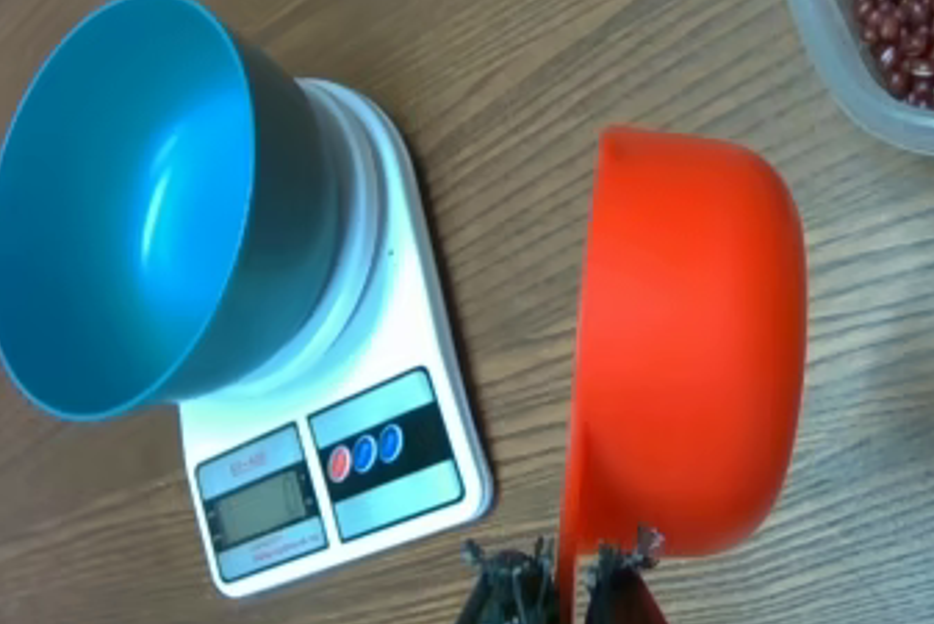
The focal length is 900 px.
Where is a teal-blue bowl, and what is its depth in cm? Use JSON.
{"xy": [164, 192], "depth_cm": 41.5}
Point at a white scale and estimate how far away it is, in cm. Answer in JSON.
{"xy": [336, 467], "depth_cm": 37.4}
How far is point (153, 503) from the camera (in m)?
0.453
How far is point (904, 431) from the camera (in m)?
0.287
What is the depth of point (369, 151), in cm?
37.6
